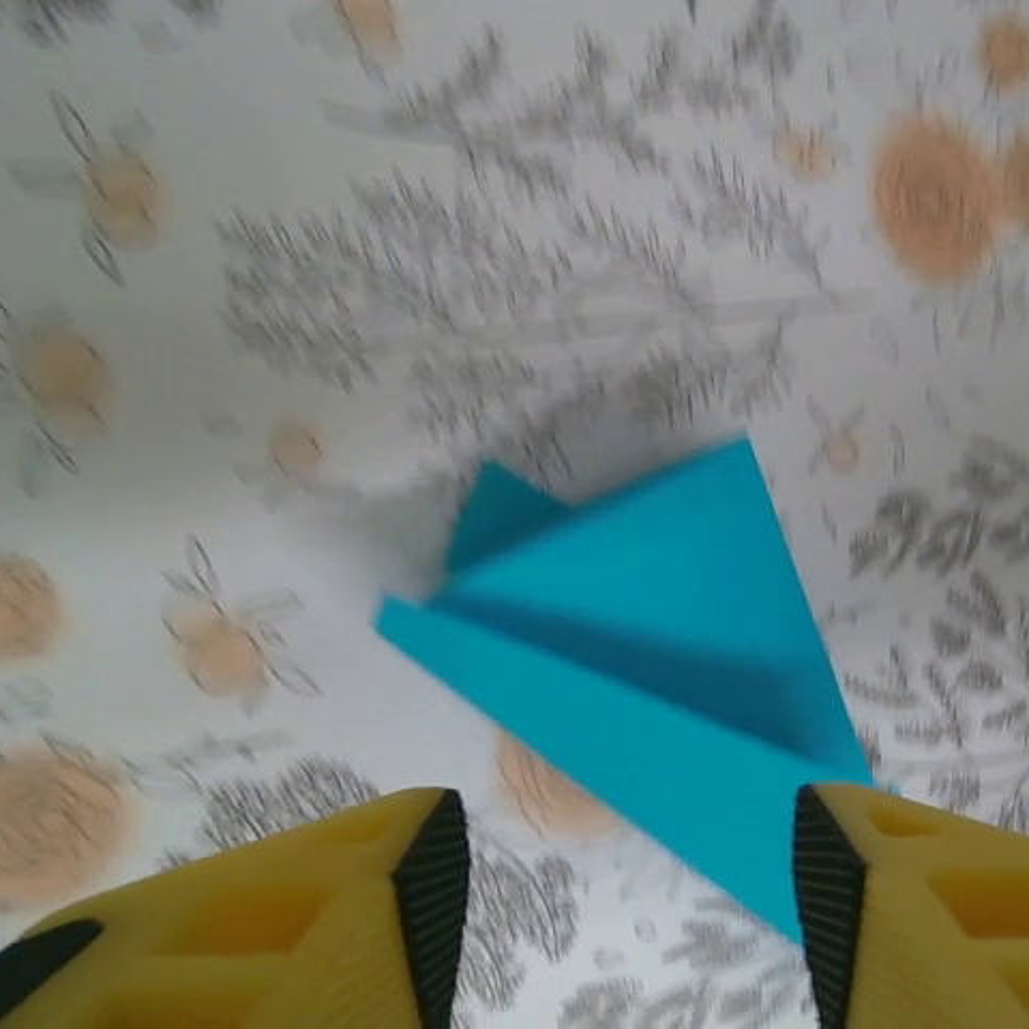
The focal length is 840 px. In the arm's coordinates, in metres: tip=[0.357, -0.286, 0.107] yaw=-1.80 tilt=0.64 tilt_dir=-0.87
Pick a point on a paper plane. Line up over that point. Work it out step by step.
Paper plane: pixel (633, 631)
Where the gripper would land: (458, 701)
Error right in the image ≈ 0.036 m
Error up in the image ≈ 0.014 m
Image right, in the arm's axes = (cos(yaw), sin(yaw)) = (cos(-1.80), sin(-1.80)) = (-0.227, -0.974)
Image up, in the arm's axes = (-sin(yaw), cos(yaw)) = (0.974, -0.227)
Move = error right × image right + error up × image up = 0.036 × (-0.227, -0.974) + 0.014 × (0.974, -0.227) = (0.005, -0.038) m
Goal = tip + move = (0.357, -0.286) + (0.005, -0.038) = (0.362, -0.324) m
Distance to move = √(0.005² + (-0.038)²) = 0.038 m
Already lined up (within 0.02 m)? 0.038 ≥ 0.02, so no
